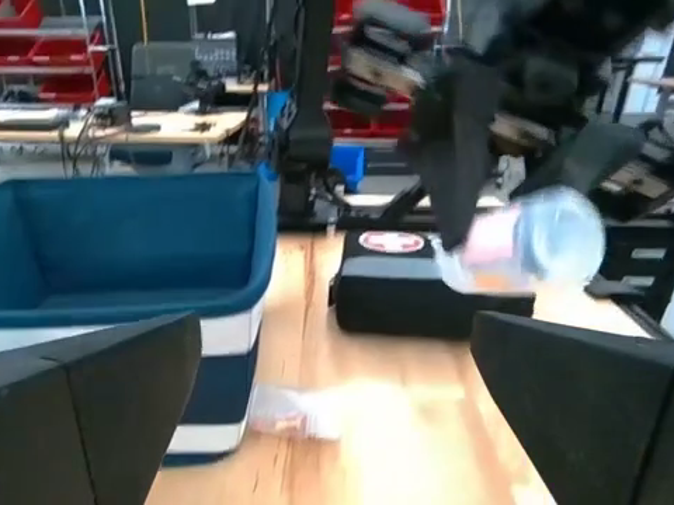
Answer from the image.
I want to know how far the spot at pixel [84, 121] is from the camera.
1.90 m
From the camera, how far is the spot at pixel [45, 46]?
3.66 m
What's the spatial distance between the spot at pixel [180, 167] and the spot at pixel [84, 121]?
0.44 m
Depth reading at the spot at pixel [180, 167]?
2.05 m
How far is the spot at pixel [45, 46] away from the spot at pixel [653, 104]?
5.45 m
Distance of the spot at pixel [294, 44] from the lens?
0.56 m
